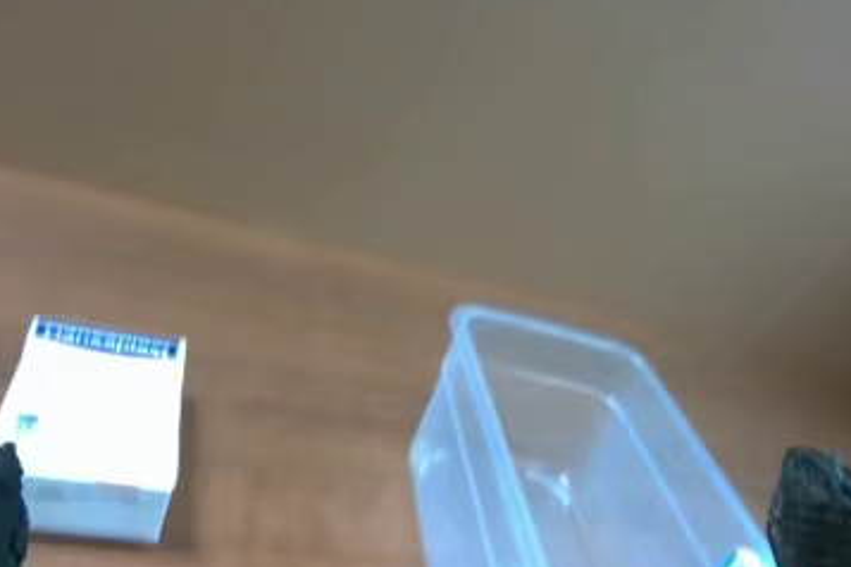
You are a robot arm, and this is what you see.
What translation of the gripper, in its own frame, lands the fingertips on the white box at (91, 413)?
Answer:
left: 141 mm, then down: 164 mm, then forward: 203 mm
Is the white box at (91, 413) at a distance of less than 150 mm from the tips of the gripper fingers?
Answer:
nope
